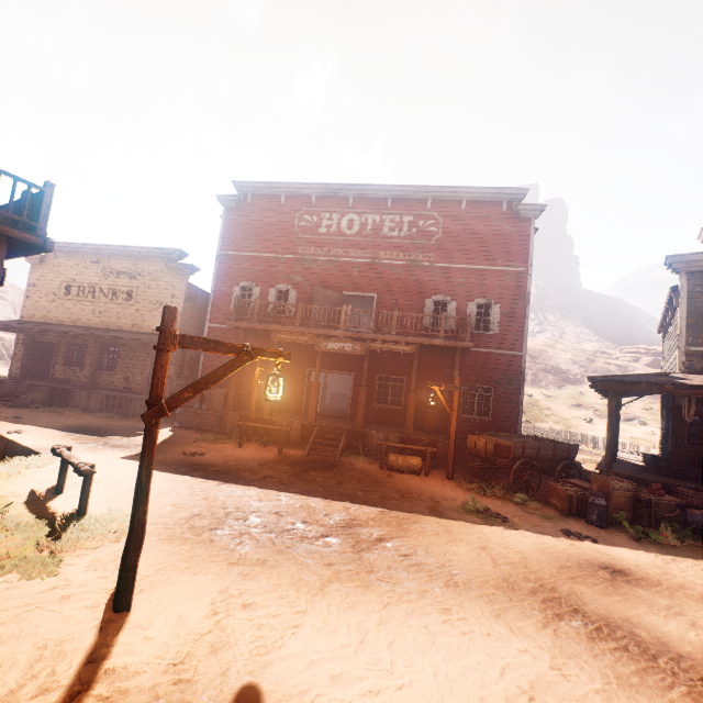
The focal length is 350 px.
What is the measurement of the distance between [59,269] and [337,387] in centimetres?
1971

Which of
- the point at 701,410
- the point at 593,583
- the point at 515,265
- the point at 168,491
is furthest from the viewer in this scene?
the point at 515,265

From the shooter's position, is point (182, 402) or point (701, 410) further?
point (701, 410)

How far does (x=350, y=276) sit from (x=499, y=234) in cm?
747

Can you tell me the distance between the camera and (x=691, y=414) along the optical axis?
31.8 feet

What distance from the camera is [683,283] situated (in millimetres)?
11602

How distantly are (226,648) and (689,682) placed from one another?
4.85 metres

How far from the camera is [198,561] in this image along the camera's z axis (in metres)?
4.98

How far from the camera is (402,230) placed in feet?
58.2

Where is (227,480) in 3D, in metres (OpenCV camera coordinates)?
(-3.10, 3.23, 8.80)

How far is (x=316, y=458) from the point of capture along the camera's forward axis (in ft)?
40.8

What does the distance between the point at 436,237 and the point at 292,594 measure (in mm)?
16435

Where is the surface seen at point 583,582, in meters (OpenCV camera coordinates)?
(3.73, 3.71, 5.64)

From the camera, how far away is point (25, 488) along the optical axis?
6891 mm

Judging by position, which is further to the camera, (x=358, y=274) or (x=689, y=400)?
(x=358, y=274)

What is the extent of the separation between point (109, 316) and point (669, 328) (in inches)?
1072

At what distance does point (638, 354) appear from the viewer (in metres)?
51.9

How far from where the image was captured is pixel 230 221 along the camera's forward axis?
19.2m

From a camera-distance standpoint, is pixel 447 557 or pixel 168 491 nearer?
pixel 447 557

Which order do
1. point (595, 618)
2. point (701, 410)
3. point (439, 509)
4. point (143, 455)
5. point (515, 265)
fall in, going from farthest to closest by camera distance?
point (515, 265) > point (701, 410) > point (439, 509) > point (595, 618) > point (143, 455)

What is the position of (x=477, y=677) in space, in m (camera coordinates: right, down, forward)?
(1.24, 3.21, 3.47)

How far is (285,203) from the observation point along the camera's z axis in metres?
18.8

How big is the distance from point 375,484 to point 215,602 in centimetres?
627
